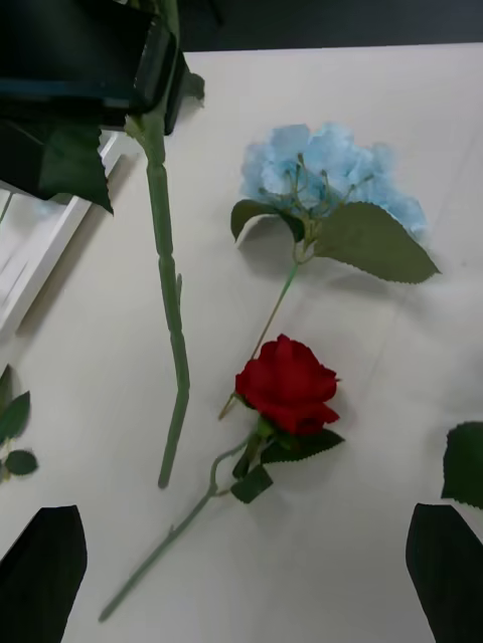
Query: Depth-wise, how much farther is point (181, 125) than point (203, 346)? Use a full sentence.
Result: Along the optical axis, point (181, 125) lies beyond point (203, 346) by 14.3 cm.
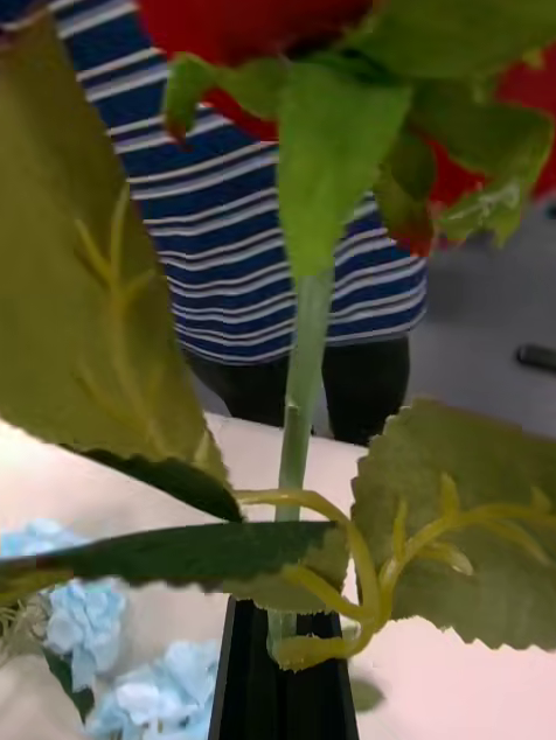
Query: Depth-wise, how much farther is point (521, 245) than point (367, 681)? Use a full sentence.
Result: Along the optical axis, point (521, 245) lies beyond point (367, 681) by 127.7 cm.
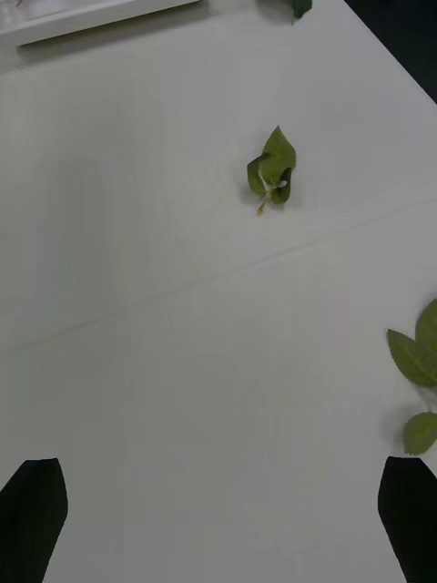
Query: Depth-wise, how much farther is point (349, 153) than point (235, 531)? Use a full sentence.
Result: Along the optical axis, point (349, 153) lies beyond point (235, 531) by 14.9 cm.
